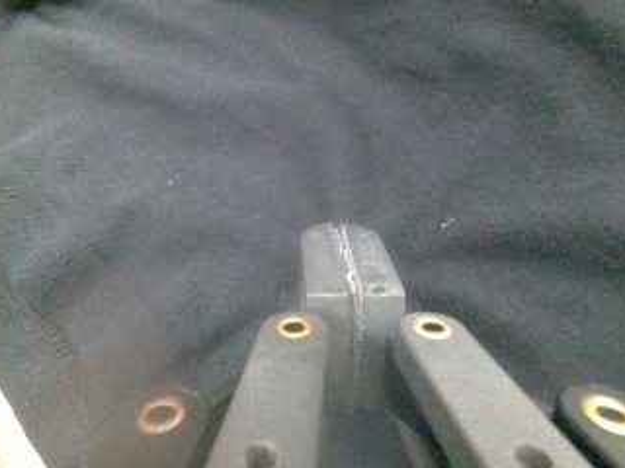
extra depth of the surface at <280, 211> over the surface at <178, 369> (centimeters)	3
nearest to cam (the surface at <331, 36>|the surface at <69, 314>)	surface at <69, 314>
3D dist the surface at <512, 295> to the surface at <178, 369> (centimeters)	10
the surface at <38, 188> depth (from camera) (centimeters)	15
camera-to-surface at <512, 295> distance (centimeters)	13
